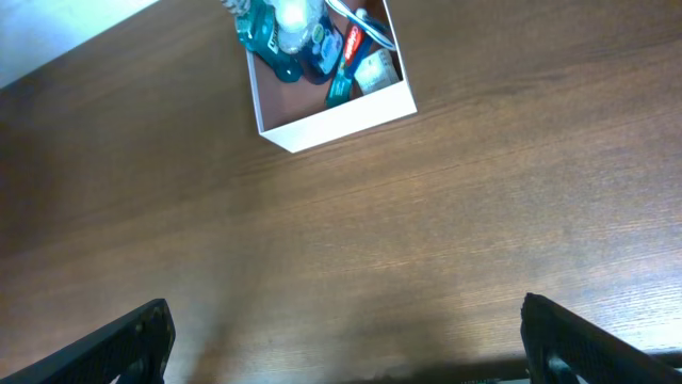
Do we move right or left to line up with the teal bottle near (x=257, y=26)? left
What's the forward offset of the teal bottle near (x=257, y=26) from the fingertips along the tool axis (inches)? A rough figure will do. 16
